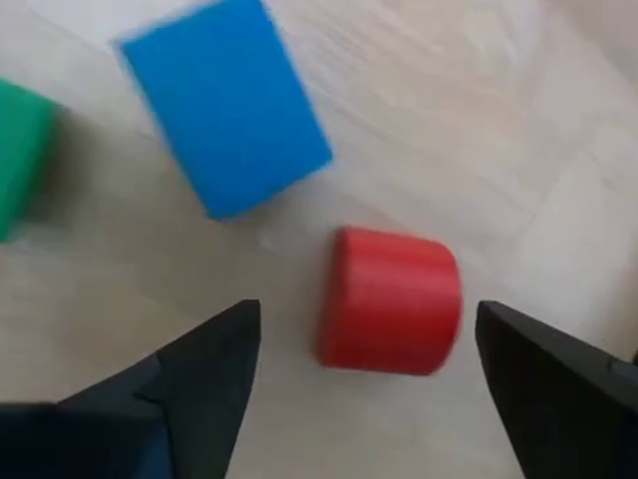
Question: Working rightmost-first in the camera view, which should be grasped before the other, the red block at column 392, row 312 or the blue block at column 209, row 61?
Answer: The red block.

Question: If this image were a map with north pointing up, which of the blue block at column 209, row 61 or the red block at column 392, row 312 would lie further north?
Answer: The blue block.

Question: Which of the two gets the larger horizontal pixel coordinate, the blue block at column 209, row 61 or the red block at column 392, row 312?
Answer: The red block.

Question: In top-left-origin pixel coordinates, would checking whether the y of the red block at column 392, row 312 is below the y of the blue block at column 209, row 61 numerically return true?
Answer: No.

